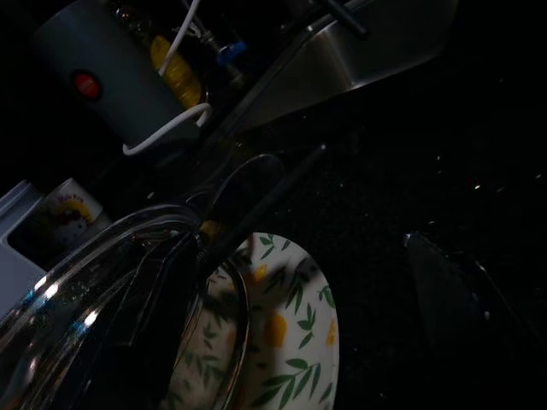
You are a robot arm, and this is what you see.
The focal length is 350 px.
### Find the leaf-patterned plate. Give the pixel, then the depth in centimetres. (Use N/A if it's out of view.)
(290, 341), 16.7 cm

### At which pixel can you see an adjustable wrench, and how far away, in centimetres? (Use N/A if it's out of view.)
N/A

